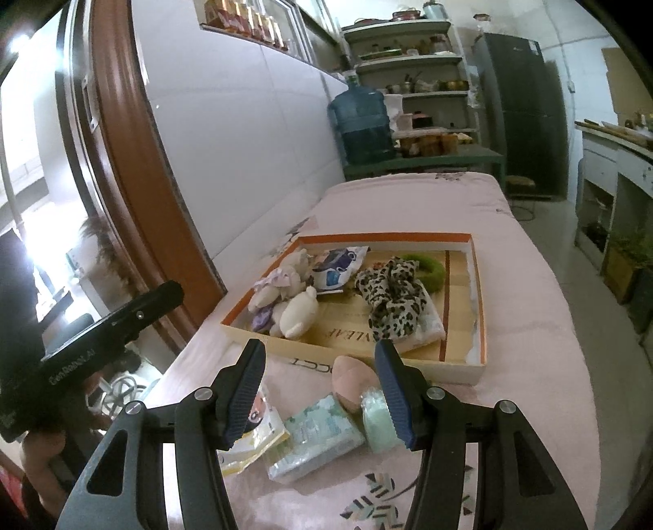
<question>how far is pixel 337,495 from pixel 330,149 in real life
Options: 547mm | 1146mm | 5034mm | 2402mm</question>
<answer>1146mm</answer>
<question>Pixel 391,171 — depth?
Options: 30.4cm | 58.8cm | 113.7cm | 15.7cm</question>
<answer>113.7cm</answer>
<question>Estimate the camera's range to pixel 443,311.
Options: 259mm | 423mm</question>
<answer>259mm</answer>
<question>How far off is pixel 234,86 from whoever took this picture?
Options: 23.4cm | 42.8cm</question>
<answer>42.8cm</answer>
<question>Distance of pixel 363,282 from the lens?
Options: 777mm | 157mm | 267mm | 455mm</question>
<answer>267mm</answer>
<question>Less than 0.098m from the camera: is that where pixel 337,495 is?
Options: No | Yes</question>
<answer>No</answer>
